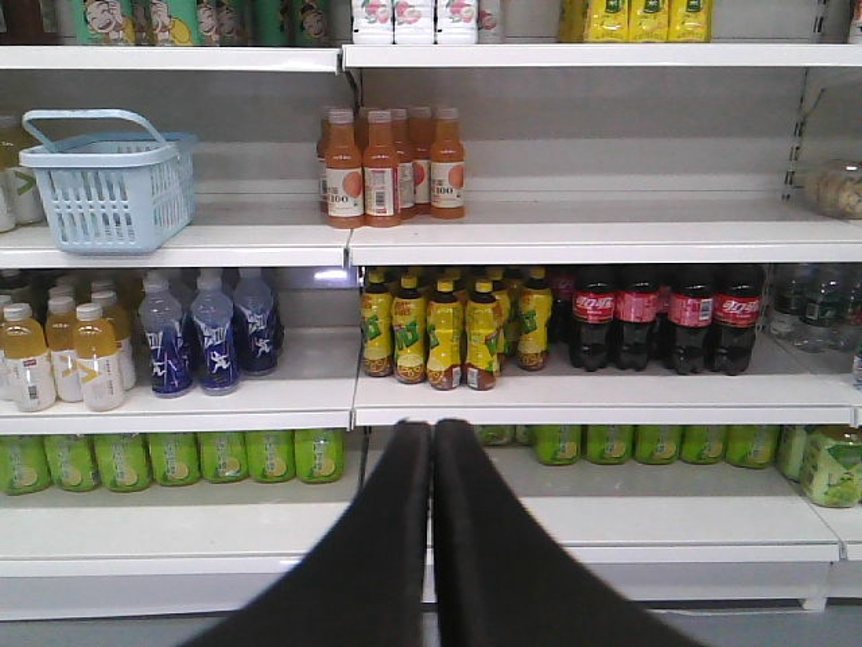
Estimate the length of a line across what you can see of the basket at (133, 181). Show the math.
Physical span: about 24.3 cm
Edge pixels: (37, 181), (191, 181)
Span in pixels = 191 - 37 = 154 px
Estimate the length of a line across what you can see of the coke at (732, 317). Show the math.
Physical span: about 7.6 cm
Edge pixels: (713, 314), (755, 321)
Span in pixels = sqrt((755 - 713)^2 + (321 - 314)^2) = 43 px
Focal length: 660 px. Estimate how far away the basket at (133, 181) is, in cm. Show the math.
Distance from the camera = focal length * physical span / span in pixels = 660 * 24.3 / 154 = 104.1 cm
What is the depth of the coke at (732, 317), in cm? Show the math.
Distance from the camera = focal length * physical span / span in pixels = 660 * 7.6 / 43 = 116.7 cm
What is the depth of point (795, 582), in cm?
125.5
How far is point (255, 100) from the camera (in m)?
1.315
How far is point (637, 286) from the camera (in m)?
1.245
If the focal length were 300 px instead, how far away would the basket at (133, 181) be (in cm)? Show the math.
Distance from the camera = focal length * physical span / span in pixels = 300 * 24.3 / 154 = 47.3 cm
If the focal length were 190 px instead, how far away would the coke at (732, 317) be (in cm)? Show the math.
Distance from the camera = focal length * physical span / span in pixels = 190 * 7.6 / 43 = 33.6 cm
